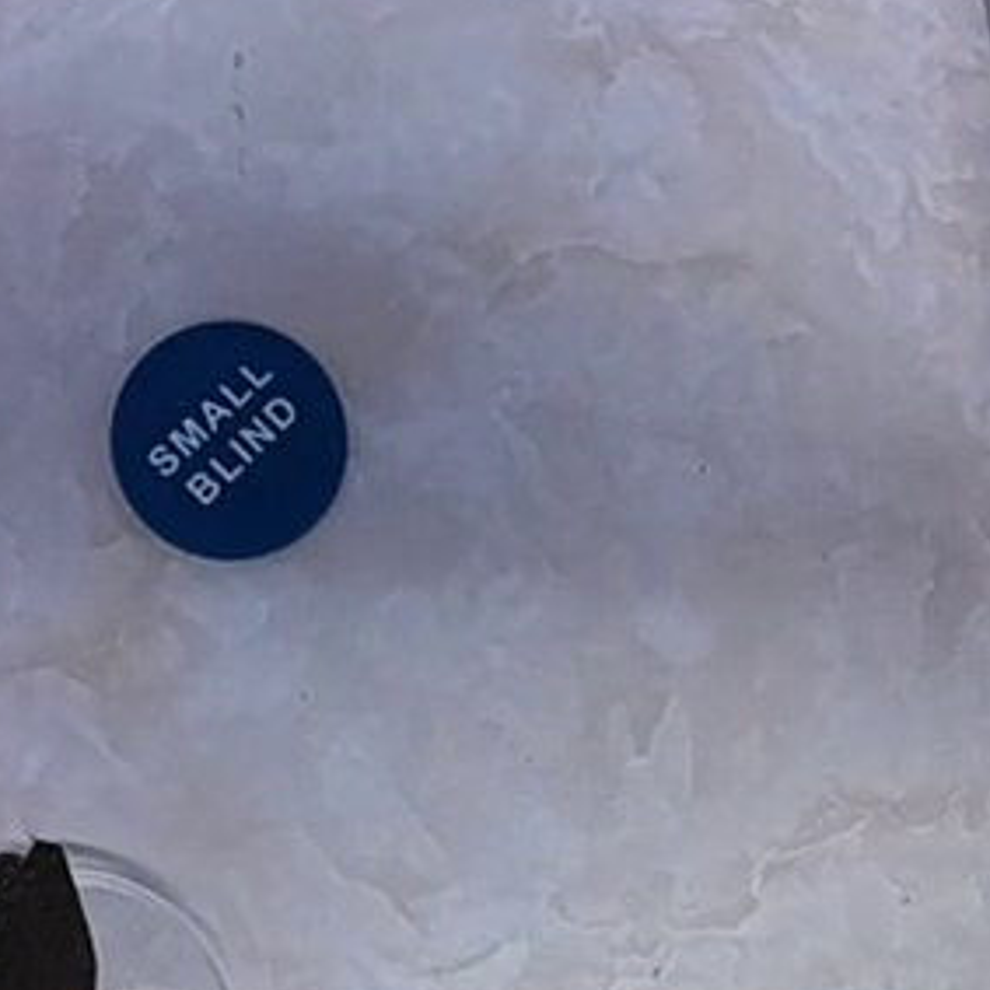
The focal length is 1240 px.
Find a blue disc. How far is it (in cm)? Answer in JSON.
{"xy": [232, 439], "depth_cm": 24.2}
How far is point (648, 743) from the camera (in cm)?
24.6
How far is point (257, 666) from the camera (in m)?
0.232
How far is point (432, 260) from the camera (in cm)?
26.8
